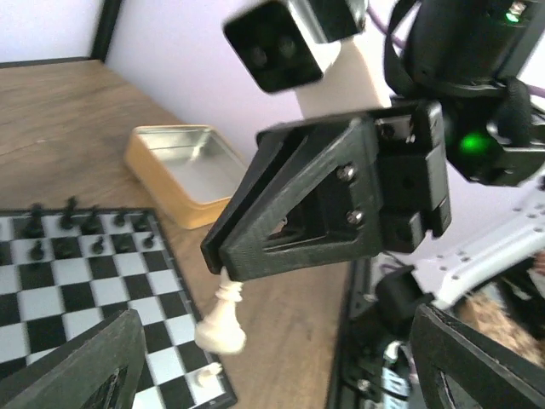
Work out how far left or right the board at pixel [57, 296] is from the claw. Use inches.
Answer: 8.7 inches left or so.
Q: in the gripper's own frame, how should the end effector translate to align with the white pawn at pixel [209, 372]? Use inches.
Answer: 2.8 inches left and 9.2 inches down.
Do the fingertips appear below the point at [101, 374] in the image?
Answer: No.
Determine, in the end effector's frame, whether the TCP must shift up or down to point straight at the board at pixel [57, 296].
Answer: Go down.
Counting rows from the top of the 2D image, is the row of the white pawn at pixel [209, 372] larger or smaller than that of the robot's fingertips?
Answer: The row number is larger for the white pawn at pixel [209, 372].
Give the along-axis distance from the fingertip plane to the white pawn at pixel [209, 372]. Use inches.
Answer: I'd say 6.8 inches.
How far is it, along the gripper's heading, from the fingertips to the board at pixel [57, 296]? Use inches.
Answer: About 7.5 inches.
